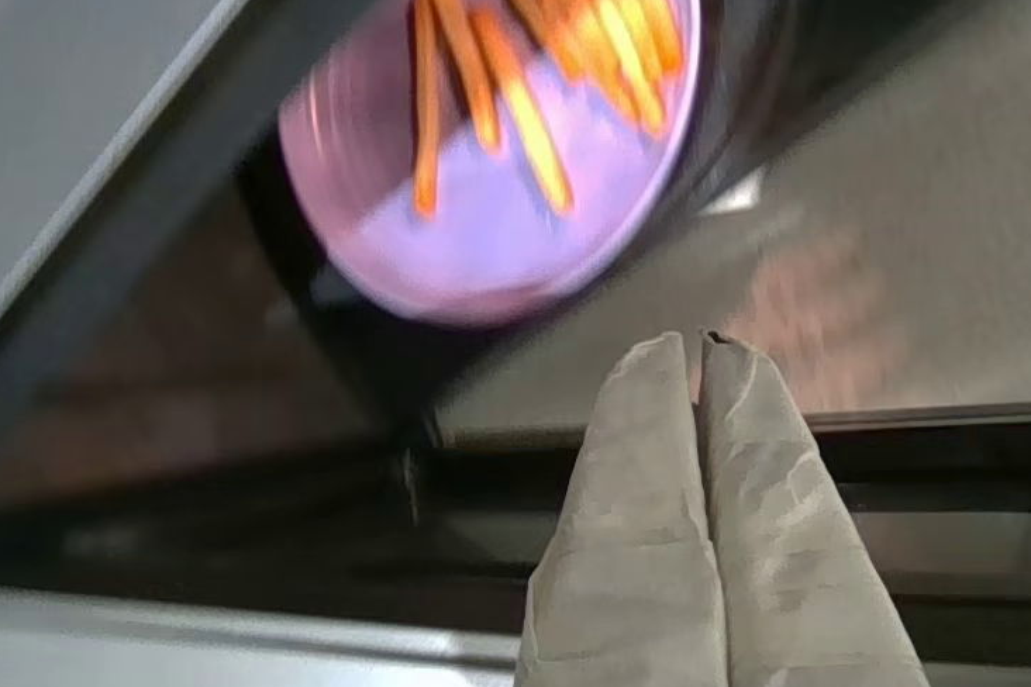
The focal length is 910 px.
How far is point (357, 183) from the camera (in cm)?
39.1
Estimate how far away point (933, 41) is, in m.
0.344
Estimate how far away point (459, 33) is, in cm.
35.6
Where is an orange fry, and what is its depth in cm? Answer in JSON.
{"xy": [540, 151], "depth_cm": 35.3}
